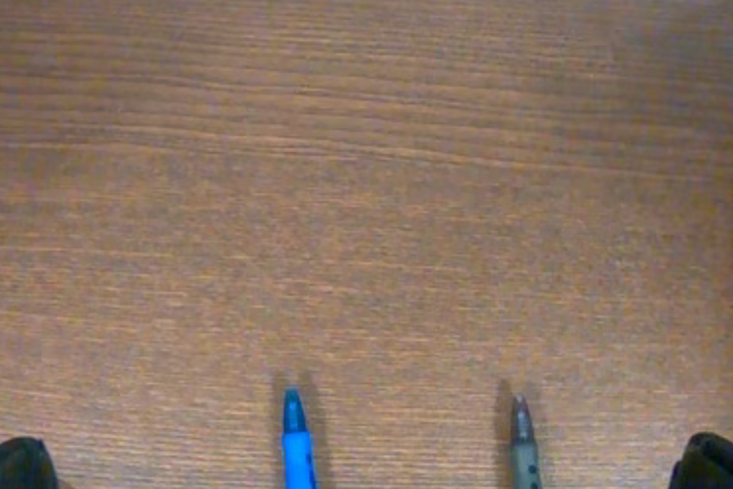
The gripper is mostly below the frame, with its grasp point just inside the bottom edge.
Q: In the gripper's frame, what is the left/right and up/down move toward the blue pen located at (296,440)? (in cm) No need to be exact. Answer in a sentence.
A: To center the blue pen located at (296,440) on the tool axis, the gripper moves 3 cm to the left and 10 cm down.
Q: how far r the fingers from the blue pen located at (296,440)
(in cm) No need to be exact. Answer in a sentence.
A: From the end effector fingertips to the blue pen located at (296,440) it is 16 cm.
